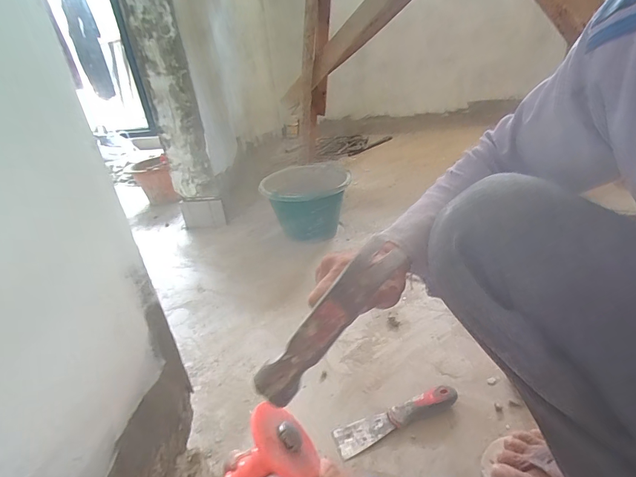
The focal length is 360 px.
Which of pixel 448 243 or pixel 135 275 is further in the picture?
pixel 135 275

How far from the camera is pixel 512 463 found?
18.16 inches

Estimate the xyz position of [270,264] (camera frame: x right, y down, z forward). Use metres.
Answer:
(-0.131, 0.071, 0.987)

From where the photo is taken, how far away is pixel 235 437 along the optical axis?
550mm

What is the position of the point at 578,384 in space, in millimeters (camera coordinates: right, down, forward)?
(210, 117, 288)

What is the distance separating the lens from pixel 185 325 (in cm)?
78.0

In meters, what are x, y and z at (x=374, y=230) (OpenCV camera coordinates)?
(0.176, -0.024, 1.104)

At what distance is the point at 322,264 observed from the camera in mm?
348

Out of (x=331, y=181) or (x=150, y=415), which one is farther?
(x=331, y=181)

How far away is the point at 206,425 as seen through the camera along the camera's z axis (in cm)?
57.3

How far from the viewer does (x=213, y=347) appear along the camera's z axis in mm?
719

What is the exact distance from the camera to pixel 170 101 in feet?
3.19

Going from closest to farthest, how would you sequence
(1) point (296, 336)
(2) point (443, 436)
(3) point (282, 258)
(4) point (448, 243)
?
(1) point (296, 336) → (4) point (448, 243) → (2) point (443, 436) → (3) point (282, 258)

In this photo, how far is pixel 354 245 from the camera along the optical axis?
3.417 ft

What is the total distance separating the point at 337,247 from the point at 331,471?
0.75 metres

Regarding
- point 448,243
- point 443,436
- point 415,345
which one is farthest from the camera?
point 415,345

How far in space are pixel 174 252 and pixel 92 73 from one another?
1359mm

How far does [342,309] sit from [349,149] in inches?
72.61

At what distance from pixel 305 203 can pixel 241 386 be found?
0.49 m

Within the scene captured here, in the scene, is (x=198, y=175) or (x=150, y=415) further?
(x=198, y=175)

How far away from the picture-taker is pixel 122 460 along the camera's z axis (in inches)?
12.01

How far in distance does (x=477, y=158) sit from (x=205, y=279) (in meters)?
0.73

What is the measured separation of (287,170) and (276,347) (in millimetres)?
561
